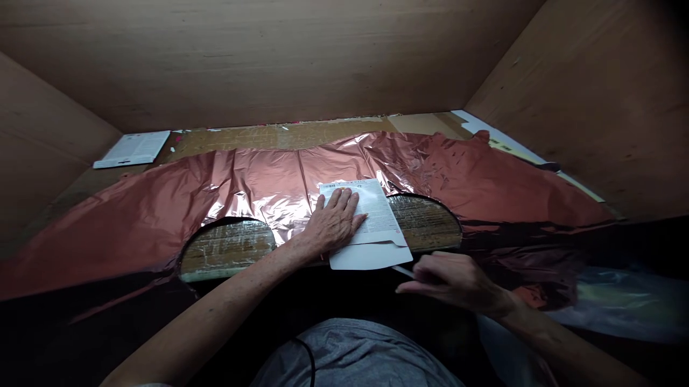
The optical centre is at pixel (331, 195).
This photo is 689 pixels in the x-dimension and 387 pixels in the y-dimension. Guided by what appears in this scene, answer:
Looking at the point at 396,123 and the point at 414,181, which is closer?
the point at 414,181

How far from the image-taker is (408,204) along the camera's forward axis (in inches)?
14.10

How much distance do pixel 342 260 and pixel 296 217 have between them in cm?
13.5

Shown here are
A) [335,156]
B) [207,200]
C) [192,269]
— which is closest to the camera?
[192,269]

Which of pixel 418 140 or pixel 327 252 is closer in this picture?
pixel 327 252

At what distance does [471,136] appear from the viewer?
0.509 metres

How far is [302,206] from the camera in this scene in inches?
13.84

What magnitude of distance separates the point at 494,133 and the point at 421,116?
232 mm

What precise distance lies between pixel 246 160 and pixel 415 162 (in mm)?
439

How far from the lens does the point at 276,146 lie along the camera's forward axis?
1.627 feet

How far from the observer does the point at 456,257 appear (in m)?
0.230

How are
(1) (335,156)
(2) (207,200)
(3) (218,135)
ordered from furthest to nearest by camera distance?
(3) (218,135)
(1) (335,156)
(2) (207,200)

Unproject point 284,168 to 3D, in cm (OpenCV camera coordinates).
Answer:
(-12.0, -8.9, 43.0)

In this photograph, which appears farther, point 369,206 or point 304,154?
point 304,154

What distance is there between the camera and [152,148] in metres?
0.486

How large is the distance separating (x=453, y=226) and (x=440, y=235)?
3.9 cm

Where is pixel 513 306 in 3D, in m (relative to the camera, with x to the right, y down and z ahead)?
(0.218, 0.179, 0.205)

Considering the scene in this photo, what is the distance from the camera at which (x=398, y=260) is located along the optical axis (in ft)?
0.914

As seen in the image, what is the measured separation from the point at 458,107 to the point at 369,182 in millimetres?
585

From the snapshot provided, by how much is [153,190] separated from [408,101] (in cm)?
80.2

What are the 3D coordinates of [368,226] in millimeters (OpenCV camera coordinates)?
(67, 79, 315)

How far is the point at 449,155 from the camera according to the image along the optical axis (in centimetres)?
44.9

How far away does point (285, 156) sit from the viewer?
0.458 meters
